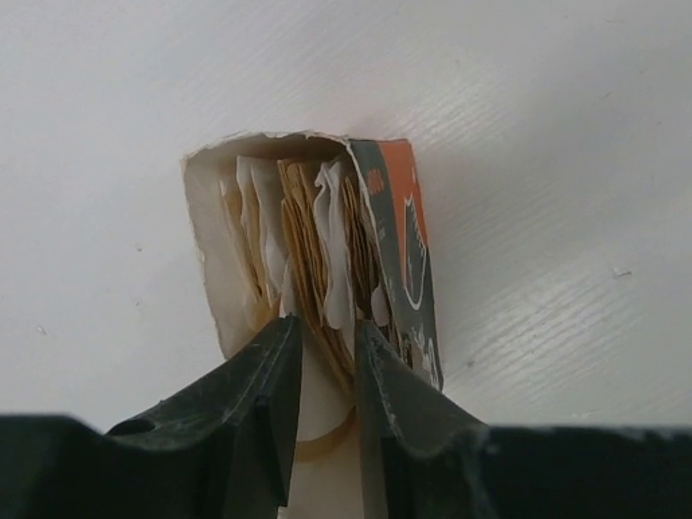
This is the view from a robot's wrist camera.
**Question:** I want to know how far the spot at pixel column 571, row 268 is from the camera. In millimeters, please.
**Answer:** 268 mm

**Question:** Which is the more faraway one, the spot at pixel column 293, row 184 or the spot at pixel column 642, row 129?
**Answer:** the spot at pixel column 642, row 129

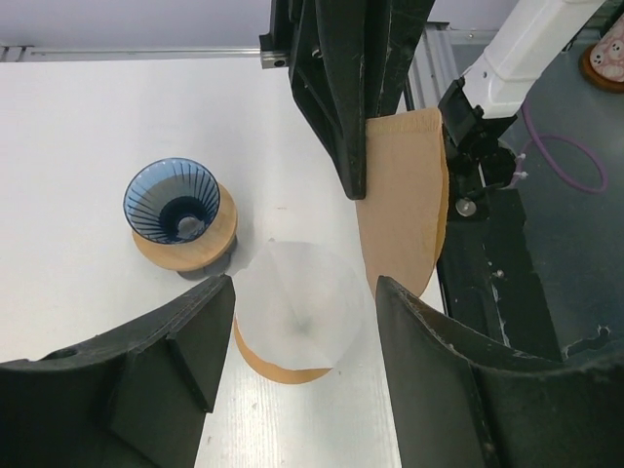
**Question:** I want to know how far the spot at pixel column 135, row 170 is from the camera. In millimeters, please.
**Answer:** 569 mm

**Question:** Which is the more faraway one, the spot at pixel column 375, row 243 or the spot at pixel column 22, row 265?
**Answer:** the spot at pixel column 22, row 265

